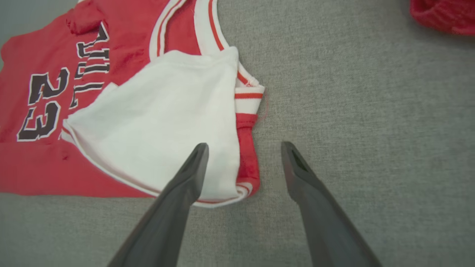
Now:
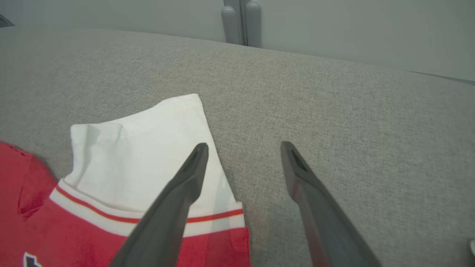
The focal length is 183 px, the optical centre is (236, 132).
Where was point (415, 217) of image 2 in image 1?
out of view
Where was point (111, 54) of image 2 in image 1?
out of view
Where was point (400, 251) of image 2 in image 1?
out of view
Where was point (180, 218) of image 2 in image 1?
on the gripper
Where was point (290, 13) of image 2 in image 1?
out of view
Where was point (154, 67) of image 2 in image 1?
out of view
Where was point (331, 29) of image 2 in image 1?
out of view
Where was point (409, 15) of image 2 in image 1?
out of view
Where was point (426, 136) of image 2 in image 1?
out of view
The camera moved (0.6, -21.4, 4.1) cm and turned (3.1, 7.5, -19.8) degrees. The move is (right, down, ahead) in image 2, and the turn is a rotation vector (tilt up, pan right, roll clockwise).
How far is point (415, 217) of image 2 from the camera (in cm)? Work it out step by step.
In image 1: out of view, so can't triangulate
Depth by eye ≈ 13.4 cm
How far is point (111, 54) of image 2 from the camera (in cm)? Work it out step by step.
In image 1: out of view, so can't triangulate
Depth by eye ≈ 23.2 cm
